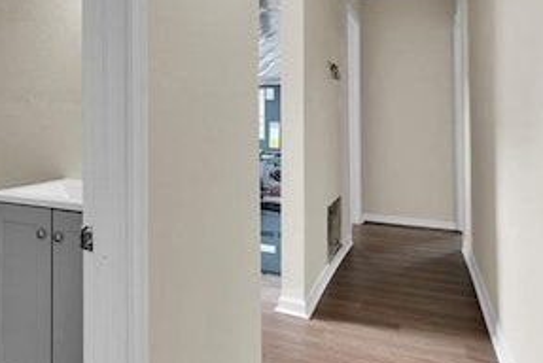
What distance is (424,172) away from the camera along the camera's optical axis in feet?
19.5

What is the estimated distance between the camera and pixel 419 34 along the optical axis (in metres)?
5.71

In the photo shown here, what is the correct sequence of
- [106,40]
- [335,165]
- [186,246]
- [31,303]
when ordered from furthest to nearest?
[335,165]
[31,303]
[186,246]
[106,40]

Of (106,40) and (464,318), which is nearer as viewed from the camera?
(106,40)

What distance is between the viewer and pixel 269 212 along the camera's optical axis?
4200 mm

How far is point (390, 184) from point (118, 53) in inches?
206

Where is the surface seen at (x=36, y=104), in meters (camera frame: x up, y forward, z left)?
(0.35, 2.23, 1.08)

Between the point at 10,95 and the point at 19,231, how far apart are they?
0.91m

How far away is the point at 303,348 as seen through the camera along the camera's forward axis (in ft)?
9.15

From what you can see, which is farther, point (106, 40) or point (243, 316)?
point (243, 316)

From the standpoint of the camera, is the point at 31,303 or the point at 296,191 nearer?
the point at 31,303

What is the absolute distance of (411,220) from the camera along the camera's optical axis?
19.9 feet

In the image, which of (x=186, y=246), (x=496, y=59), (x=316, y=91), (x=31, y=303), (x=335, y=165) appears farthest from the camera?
(x=335, y=165)

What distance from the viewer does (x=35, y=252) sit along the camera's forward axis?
1667 millimetres

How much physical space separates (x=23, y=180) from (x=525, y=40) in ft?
6.94

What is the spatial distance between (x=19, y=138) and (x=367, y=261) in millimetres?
2970

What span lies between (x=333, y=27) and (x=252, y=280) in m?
2.42

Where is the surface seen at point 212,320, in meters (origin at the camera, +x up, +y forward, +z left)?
(-0.42, 1.67, 0.19)

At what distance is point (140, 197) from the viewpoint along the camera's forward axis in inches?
44.5

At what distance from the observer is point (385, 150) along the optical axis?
238 inches

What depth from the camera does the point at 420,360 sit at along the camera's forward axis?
2792mm

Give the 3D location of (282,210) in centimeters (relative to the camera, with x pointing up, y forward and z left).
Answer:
(-15, 313, -3)

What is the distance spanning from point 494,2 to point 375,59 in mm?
3157
